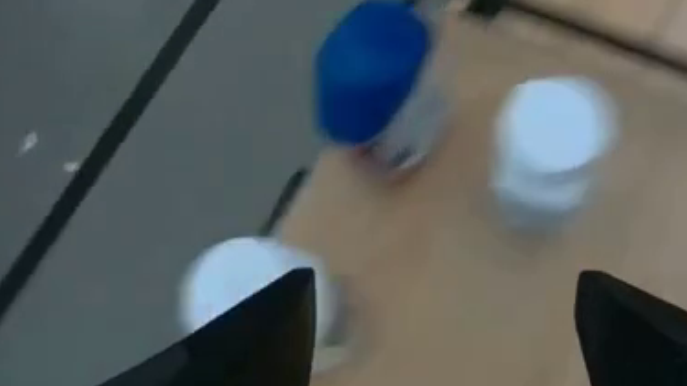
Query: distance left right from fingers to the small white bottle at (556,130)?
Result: Roughly 1.8 in to the right.
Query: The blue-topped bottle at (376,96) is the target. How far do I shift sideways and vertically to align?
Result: Translate 0.8 in to the left and 0.5 in up.
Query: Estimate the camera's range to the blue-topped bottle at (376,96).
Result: About 9.3 in.
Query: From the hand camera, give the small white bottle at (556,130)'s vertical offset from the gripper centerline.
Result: It's 0.2 in up.
